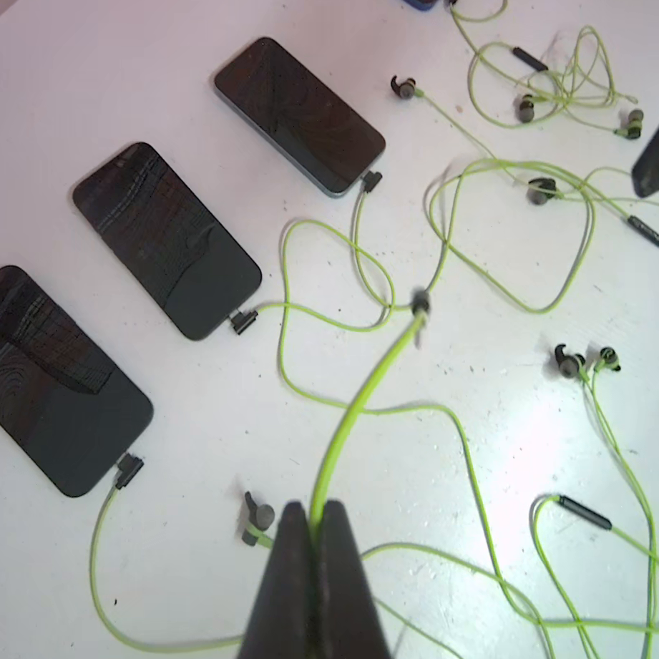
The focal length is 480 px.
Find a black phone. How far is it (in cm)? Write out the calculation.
Position in the image: (282, 100)
Opposite edges: (236, 57), (363, 173)
Apparent size = √((363 - 236)² + (173 - 57)²) = 172 px
Real size ≈ 14.6 cm
Depth = focal length × real size / apparent size = 480 × 14.6 / 172 = 40.7 cm
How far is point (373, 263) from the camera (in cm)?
37.5
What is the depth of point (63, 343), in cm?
32.7
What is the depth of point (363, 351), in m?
0.351
